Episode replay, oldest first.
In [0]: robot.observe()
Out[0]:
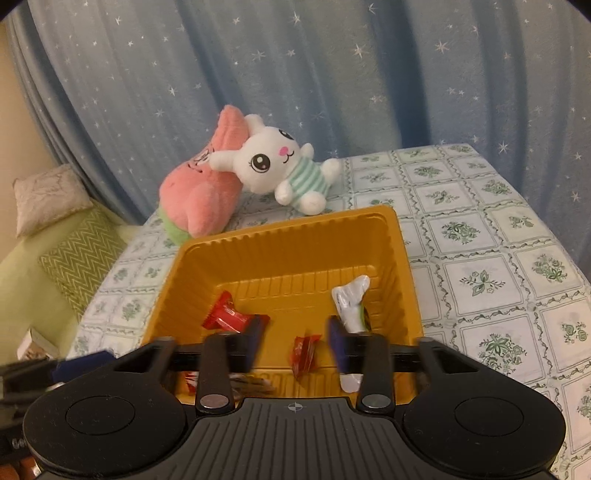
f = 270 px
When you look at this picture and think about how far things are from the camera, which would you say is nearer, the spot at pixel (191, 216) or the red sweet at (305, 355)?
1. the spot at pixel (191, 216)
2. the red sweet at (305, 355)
2.
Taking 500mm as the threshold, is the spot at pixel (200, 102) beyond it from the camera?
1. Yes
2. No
1.
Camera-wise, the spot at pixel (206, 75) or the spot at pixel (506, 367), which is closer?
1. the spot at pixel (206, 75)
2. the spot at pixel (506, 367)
2.
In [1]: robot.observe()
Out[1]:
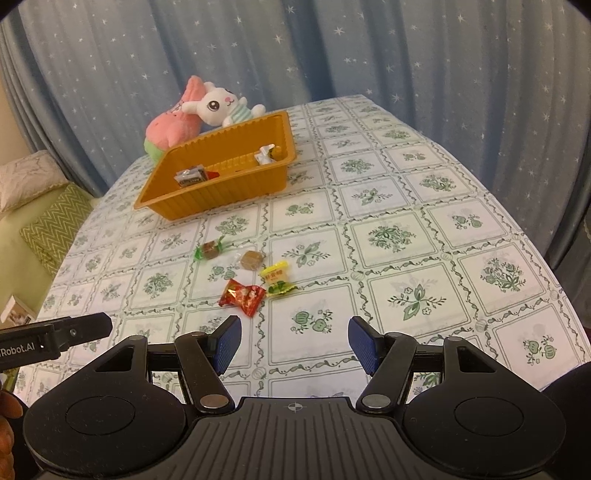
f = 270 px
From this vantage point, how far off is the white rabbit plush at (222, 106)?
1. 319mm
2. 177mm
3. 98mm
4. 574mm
4.
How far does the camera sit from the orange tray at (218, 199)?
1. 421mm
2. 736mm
1.
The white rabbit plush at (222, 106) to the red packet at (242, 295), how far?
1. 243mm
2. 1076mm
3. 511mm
3.
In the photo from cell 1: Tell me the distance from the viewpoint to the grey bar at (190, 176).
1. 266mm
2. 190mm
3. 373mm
3.
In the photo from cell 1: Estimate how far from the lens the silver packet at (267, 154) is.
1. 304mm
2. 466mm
2.
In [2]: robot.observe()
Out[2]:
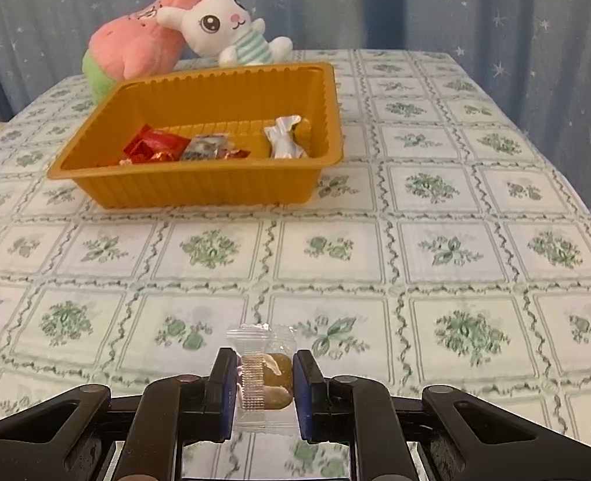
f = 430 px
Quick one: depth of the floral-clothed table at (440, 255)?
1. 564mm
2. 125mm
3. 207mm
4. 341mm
4.
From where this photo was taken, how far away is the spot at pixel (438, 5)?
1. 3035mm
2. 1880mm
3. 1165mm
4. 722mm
4.
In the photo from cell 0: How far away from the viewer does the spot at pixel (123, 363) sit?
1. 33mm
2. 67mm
2.
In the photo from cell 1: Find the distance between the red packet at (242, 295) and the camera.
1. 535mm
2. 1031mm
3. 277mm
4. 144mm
3.
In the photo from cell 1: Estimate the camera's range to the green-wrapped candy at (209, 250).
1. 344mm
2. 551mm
1.
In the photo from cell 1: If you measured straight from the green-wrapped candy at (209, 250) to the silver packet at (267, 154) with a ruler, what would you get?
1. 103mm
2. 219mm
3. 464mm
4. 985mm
2.
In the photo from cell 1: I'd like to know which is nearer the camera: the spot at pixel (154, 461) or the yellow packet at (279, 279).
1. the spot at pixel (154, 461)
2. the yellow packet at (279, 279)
1.
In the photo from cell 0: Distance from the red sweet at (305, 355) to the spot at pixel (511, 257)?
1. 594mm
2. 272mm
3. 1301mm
2.
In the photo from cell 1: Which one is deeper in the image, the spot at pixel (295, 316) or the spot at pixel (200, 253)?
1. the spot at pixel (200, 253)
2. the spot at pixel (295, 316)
1.
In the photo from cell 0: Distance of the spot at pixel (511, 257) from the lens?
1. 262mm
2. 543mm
1.
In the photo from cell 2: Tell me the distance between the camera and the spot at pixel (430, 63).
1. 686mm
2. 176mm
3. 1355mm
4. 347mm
1.
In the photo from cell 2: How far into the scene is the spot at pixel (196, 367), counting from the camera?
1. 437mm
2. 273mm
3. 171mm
2.
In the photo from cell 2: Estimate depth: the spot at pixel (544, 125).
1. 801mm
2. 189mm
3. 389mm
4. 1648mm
1.
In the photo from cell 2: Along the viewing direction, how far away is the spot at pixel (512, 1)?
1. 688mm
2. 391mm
1.
